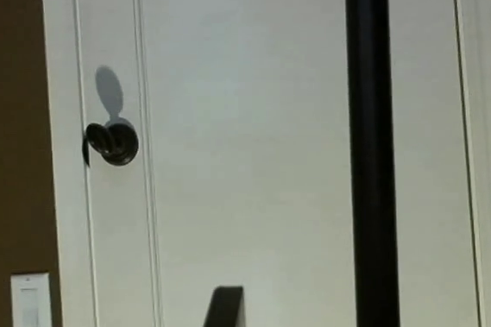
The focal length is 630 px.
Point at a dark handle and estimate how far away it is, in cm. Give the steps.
Position in the image: (110, 139)
Endpoints: (83, 143), (138, 143)
Span in the image = 138 - 83 = 55 px
Real span ≈ 8.4 cm
Distance = focal length × real span / span in the image = 630 × 8.4 / 55 = 96.2 cm
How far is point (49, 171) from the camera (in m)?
1.048
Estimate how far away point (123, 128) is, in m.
1.002
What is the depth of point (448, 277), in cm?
85.9
